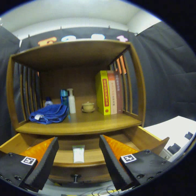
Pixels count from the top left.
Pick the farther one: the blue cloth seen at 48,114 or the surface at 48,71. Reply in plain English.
The more distant is the surface at 48,71.
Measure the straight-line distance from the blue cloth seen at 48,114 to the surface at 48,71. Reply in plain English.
Looks like 0.448 m.
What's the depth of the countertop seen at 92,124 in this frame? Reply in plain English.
Maybe 0.365 m.
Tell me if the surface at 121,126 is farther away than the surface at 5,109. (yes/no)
No.
